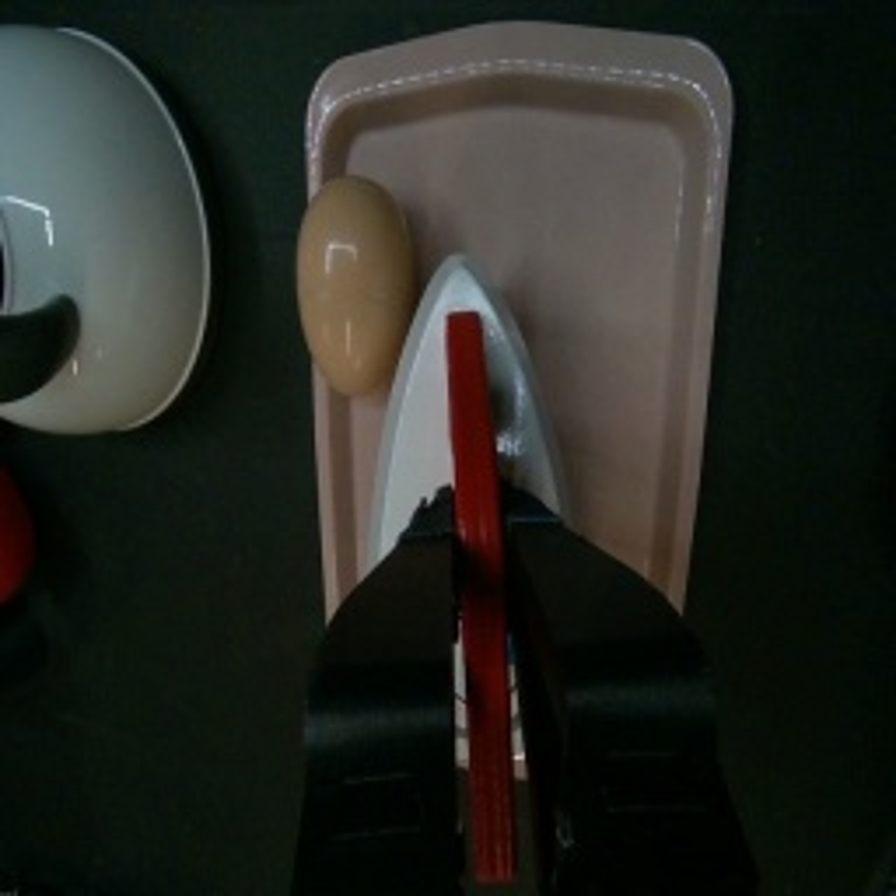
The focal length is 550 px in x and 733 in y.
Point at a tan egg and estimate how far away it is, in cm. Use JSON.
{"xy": [355, 253], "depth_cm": 19.1}
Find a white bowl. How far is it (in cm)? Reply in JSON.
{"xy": [99, 204], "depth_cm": 19.8}
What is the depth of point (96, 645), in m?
0.314
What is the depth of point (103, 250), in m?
0.200
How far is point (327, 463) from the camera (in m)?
0.242
